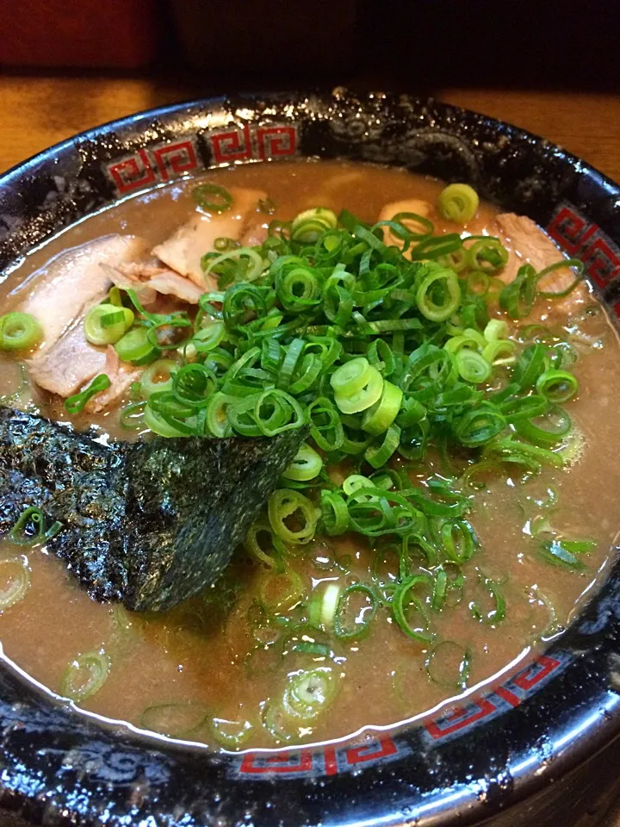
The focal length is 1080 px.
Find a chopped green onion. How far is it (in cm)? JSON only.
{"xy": [174, 718], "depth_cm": 28.0}
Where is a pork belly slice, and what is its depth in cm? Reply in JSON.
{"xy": [75, 282], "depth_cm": 36.9}
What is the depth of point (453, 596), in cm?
30.0
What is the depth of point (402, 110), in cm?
39.0
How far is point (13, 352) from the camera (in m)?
0.35
